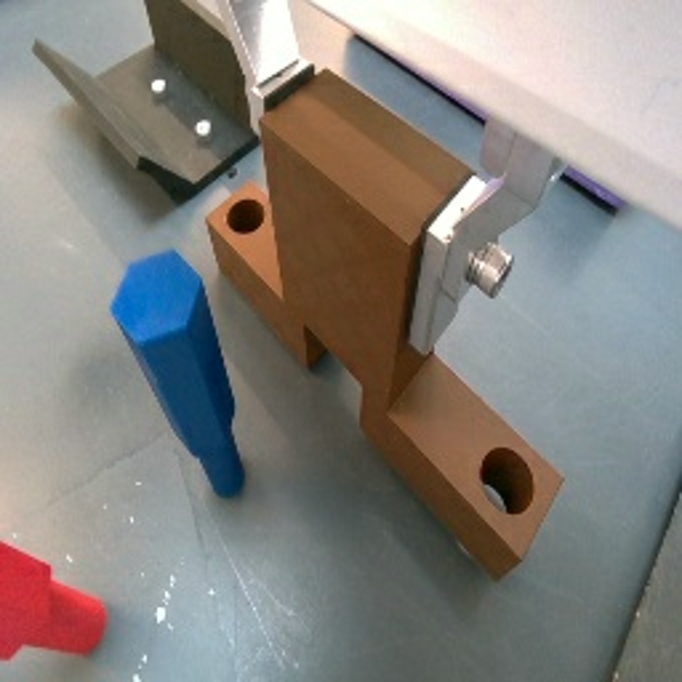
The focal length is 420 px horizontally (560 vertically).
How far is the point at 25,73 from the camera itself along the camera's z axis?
307mm

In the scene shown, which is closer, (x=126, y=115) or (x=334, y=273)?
(x=334, y=273)

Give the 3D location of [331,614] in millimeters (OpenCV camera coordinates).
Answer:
(-1, 82, 165)

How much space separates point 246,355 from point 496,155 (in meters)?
0.146

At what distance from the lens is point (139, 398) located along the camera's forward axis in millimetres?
201

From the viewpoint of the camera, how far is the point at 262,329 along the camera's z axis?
0.721ft

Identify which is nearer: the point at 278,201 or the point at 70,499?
the point at 278,201

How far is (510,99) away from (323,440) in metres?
0.145

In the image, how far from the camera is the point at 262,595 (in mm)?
167

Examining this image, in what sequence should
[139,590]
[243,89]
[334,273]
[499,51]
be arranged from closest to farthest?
1. [499,51]
2. [334,273]
3. [139,590]
4. [243,89]

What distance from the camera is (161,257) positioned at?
0.108 metres

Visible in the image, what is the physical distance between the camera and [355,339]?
0.153m

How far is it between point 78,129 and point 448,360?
0.889 ft

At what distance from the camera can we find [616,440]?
7.82 inches

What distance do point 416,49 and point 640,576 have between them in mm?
189

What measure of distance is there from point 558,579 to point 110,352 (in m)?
0.223

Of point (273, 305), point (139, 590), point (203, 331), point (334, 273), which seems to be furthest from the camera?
point (273, 305)

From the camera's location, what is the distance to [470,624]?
0.539ft

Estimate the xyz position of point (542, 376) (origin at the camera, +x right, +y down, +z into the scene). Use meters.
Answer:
(0.107, 0.014, 0.212)

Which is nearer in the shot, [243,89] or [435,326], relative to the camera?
[435,326]

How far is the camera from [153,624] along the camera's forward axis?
0.161 meters

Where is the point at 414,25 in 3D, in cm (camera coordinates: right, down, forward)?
(1.5, -4.4, 7.7)

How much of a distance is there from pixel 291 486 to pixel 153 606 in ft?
0.213
